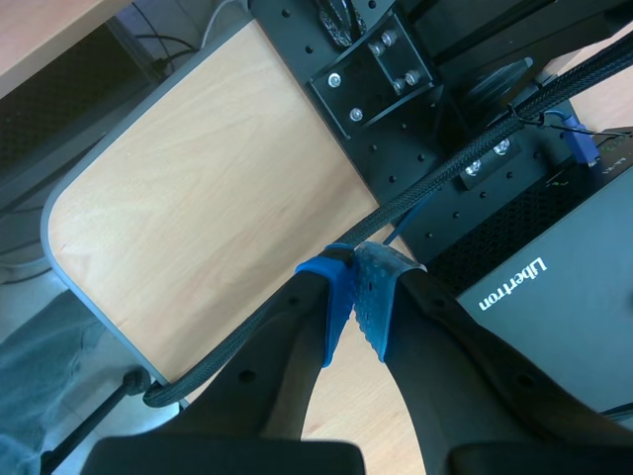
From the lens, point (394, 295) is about 10.7 centimeters away.
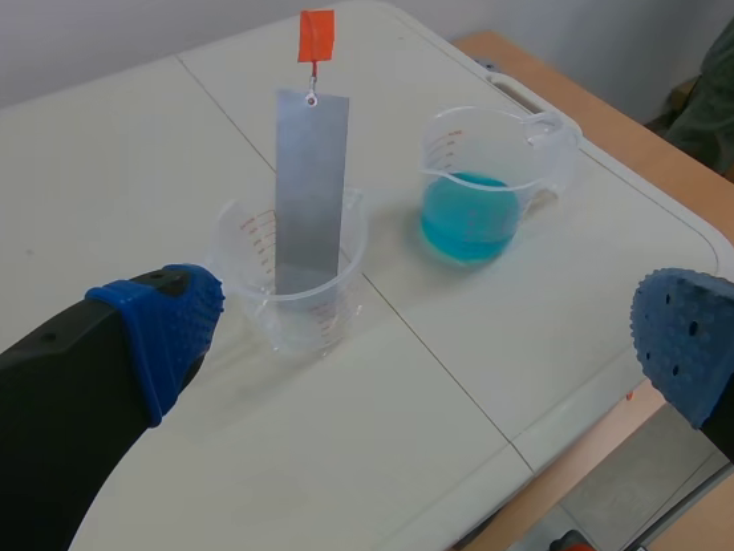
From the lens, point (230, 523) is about 29.2 centimeters away.
